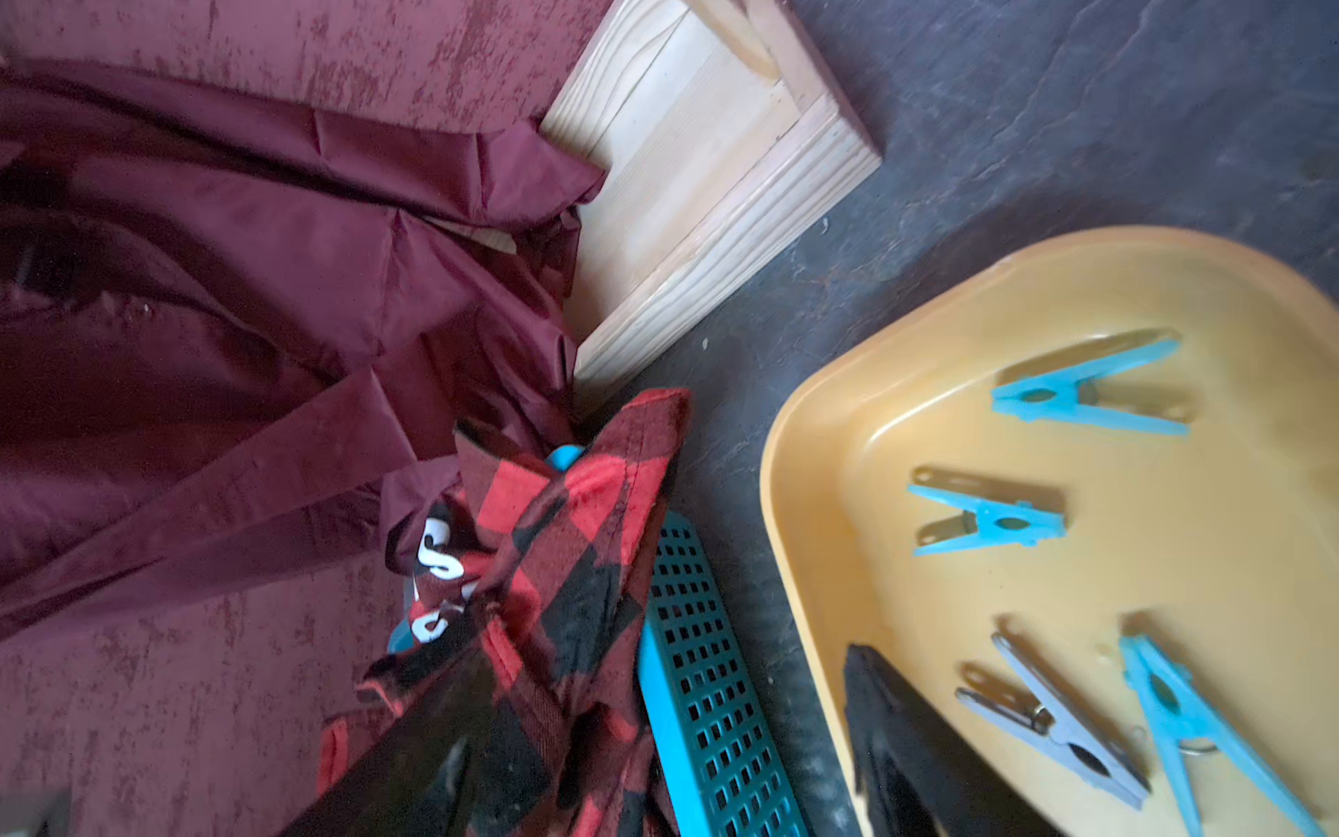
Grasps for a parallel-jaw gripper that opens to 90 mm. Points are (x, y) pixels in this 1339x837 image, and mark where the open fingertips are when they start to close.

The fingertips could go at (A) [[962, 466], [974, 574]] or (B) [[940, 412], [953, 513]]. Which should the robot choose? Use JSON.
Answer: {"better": "A", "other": "blocked"}

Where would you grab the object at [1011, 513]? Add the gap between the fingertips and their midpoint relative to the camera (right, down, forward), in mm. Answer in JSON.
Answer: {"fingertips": [[983, 467], [987, 580]], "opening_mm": 44, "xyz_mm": [138, 45, 200]}

